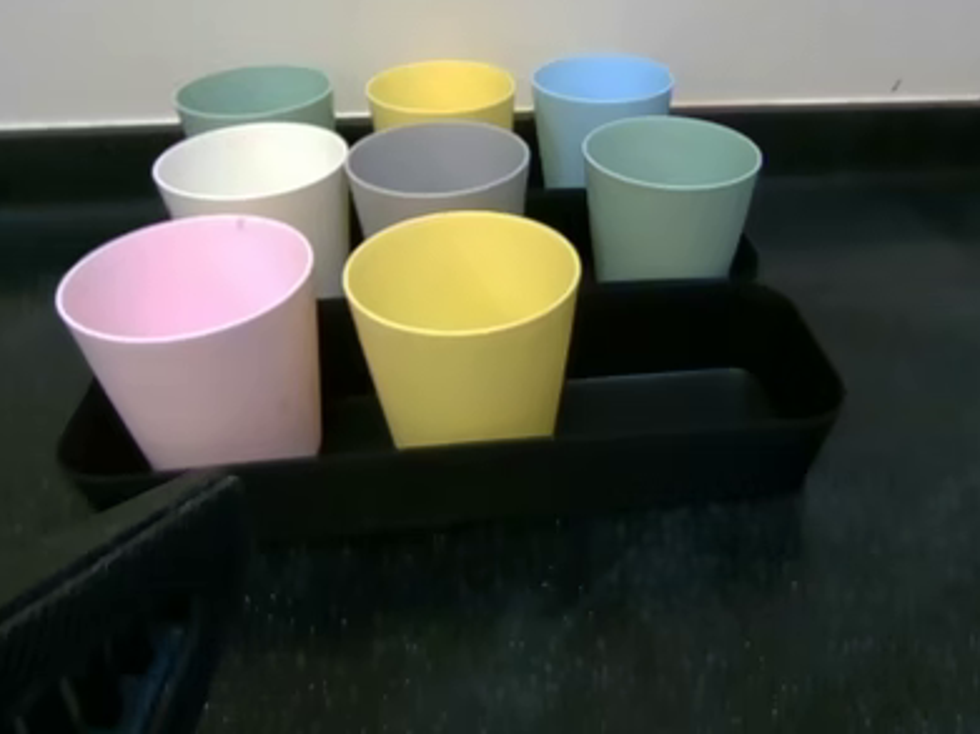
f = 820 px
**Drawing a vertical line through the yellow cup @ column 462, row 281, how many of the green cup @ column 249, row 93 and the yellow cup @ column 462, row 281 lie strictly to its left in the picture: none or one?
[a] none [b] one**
[b] one

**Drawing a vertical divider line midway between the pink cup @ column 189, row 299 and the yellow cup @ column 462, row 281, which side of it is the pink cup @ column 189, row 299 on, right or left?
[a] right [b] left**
[b] left

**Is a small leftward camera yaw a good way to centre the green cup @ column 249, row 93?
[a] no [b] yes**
[b] yes

